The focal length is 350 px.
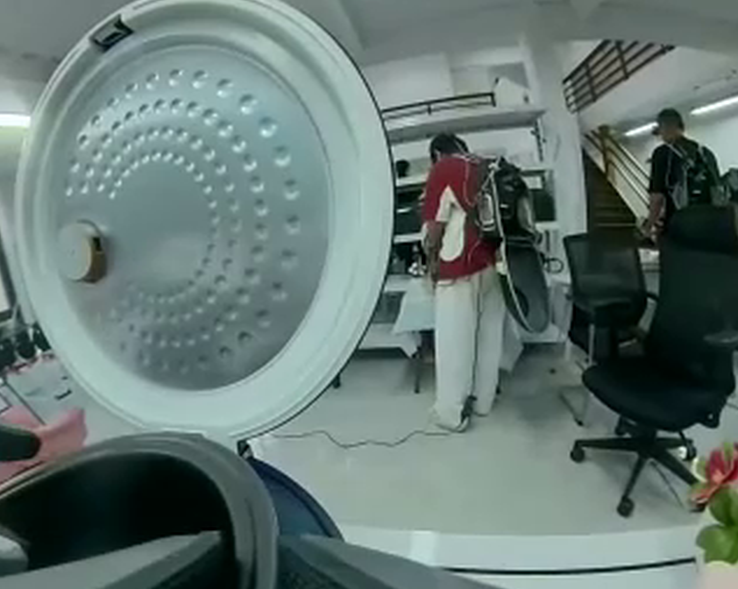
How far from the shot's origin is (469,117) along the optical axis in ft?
8.989

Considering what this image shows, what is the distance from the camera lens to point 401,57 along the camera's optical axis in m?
3.072

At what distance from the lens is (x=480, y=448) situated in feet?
5.816

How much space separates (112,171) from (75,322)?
11.6cm

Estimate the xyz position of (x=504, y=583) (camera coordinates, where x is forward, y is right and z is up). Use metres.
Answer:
(0.282, 0.152, -0.266)

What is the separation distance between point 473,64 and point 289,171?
443.6 cm

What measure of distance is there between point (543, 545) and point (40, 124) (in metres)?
0.585

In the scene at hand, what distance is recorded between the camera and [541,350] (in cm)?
288.6

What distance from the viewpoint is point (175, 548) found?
0.072 metres

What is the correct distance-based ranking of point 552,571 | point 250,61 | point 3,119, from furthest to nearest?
point 3,119 > point 552,571 > point 250,61

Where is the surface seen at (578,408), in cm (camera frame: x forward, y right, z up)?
(201.0, 127.3, -61.3)

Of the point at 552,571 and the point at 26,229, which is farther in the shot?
the point at 552,571

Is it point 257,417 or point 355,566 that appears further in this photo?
point 257,417

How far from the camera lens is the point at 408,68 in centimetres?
387.7

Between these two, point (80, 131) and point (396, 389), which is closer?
point (80, 131)

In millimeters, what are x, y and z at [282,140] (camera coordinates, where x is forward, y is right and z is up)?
(164, -38, 75)

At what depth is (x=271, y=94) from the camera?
16.0cm

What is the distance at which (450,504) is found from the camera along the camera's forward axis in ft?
4.609

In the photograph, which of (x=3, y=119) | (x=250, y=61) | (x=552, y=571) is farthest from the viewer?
(x=3, y=119)

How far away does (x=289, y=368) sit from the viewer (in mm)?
174

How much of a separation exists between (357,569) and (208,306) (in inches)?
6.12

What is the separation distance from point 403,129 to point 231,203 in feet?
9.896

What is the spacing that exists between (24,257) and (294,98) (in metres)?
0.225
